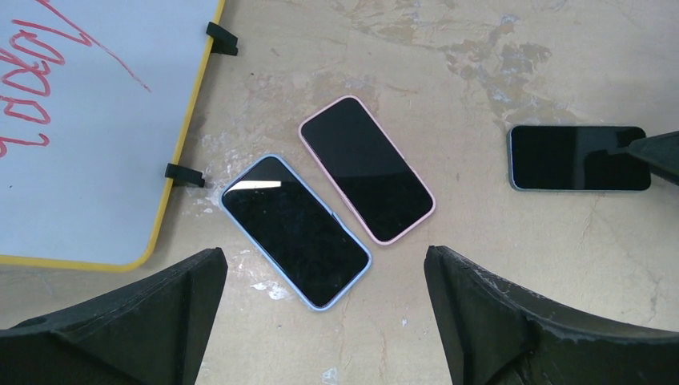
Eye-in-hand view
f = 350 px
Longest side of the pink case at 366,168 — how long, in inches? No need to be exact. Maybe 6 inches.
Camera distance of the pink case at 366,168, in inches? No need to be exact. It's 13 inches away.
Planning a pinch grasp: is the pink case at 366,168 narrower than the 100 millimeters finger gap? yes
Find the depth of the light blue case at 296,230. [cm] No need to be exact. That's 33 centimeters.
